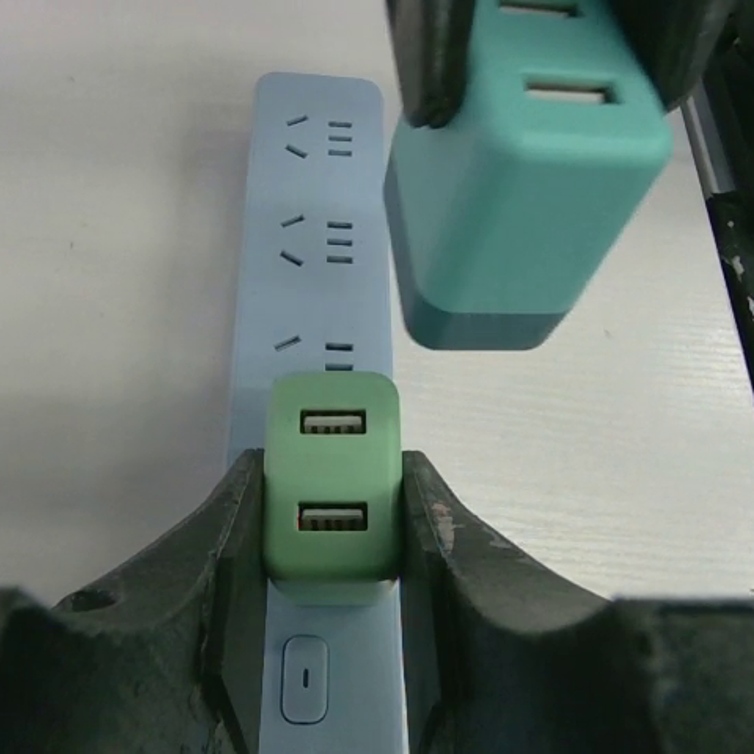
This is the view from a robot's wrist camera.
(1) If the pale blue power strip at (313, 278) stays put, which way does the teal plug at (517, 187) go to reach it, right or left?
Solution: left
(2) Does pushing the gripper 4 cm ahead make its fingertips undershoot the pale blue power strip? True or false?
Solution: True
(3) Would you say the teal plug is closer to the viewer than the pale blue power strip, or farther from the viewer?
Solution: closer
